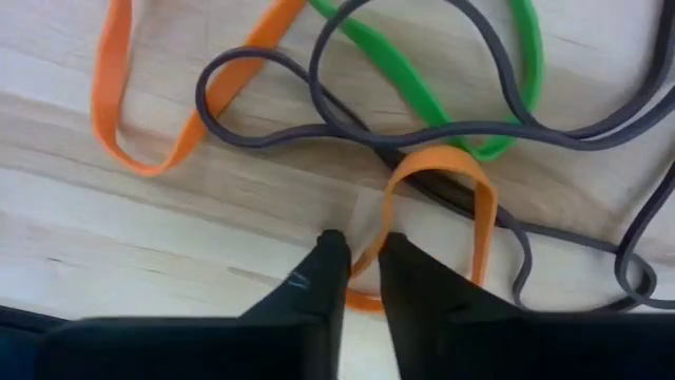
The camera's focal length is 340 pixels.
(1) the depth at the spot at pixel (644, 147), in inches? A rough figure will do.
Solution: 3
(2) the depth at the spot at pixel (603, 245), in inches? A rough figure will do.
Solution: 4
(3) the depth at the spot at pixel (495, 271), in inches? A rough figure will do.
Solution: 4
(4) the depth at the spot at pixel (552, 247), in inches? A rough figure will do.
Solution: 4
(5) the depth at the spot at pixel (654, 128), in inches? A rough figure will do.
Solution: 3
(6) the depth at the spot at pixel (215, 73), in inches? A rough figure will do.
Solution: 3
